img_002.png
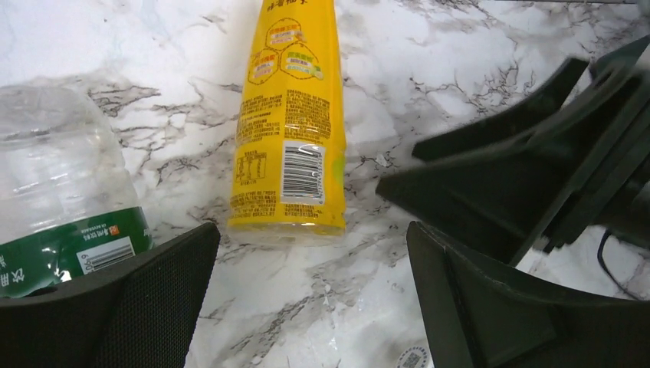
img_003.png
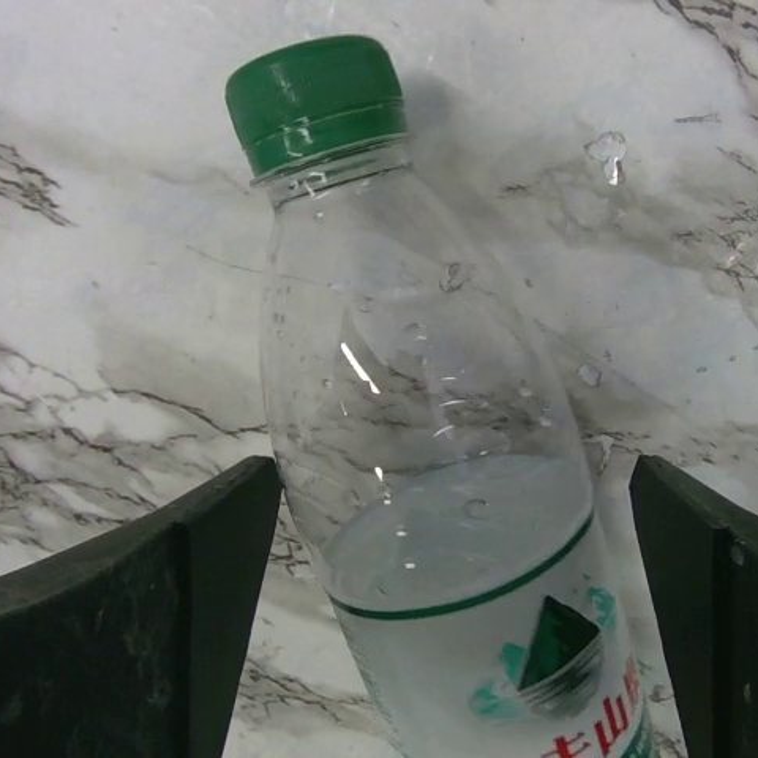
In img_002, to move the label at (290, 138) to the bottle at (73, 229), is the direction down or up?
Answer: down
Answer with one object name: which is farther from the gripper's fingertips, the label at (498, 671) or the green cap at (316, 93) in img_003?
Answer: green cap
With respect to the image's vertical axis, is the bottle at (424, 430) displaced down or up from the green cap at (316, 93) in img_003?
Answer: down
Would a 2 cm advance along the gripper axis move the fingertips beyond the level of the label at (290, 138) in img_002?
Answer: no
